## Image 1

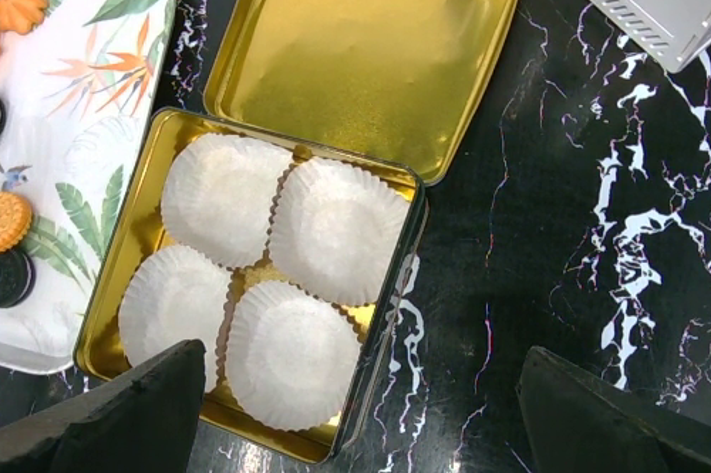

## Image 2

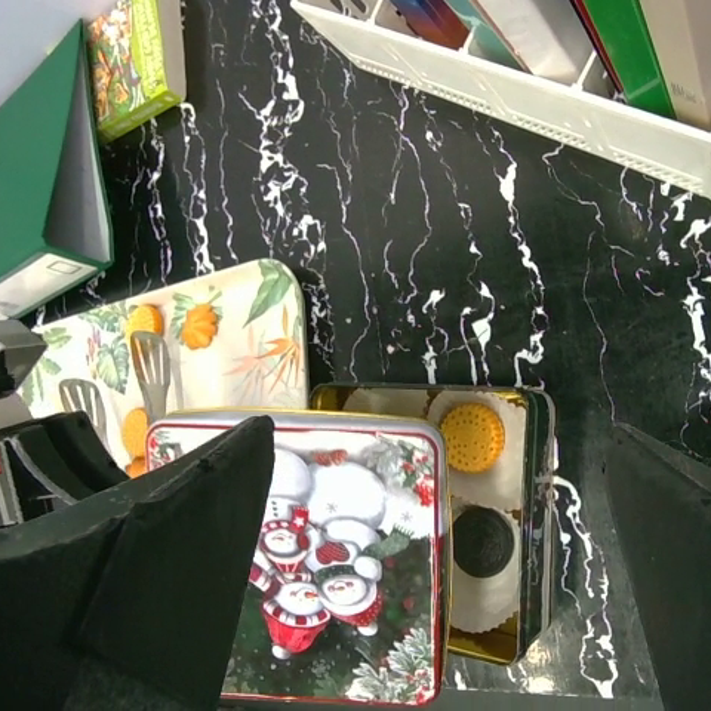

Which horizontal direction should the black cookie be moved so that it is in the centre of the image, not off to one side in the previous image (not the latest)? right
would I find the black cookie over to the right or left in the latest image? right
